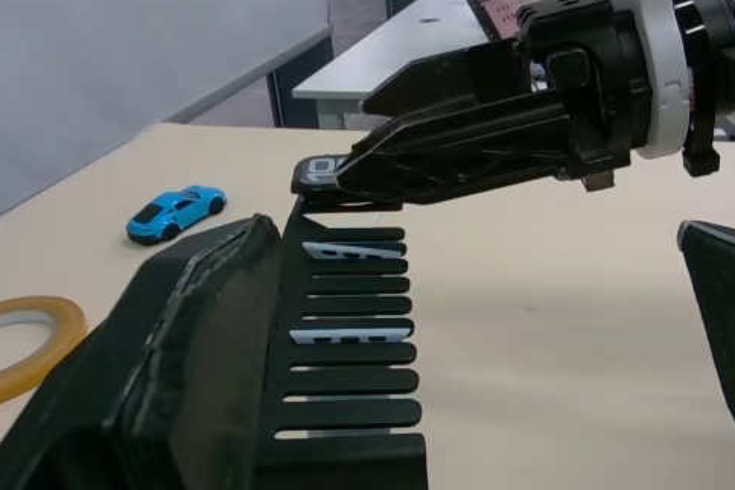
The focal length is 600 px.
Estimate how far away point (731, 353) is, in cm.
8.7
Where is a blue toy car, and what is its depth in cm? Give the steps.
Position in the image: (168, 213)
Edge pixels: (129, 237), (215, 189)
Apparent span = sqrt((215 - 129)^2 + (237 - 189)^2) = 98 px
Real span: about 9.7 cm
Distance = focal length * real span / apparent span = 600 * 9.7 / 98 = 59.4 cm
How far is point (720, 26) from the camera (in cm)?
19.3
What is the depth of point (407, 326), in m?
0.16
